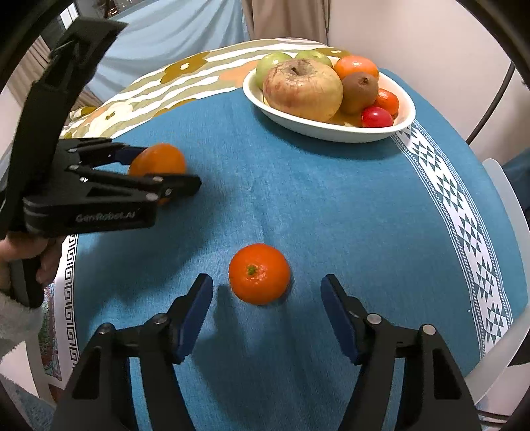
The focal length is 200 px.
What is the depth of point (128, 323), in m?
0.129
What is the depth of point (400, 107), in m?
0.171
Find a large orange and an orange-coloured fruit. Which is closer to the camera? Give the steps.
Large orange: pixel (161, 157), depth ≈ 14.0 cm
Orange-coloured fruit: pixel (258, 270), depth ≈ 10.8 cm
Compare the depths: 10.8 < 14.0
Closer to the camera: orange-coloured fruit
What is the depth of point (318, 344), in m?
0.112
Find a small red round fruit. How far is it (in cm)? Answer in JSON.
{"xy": [374, 115], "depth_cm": 15.3}
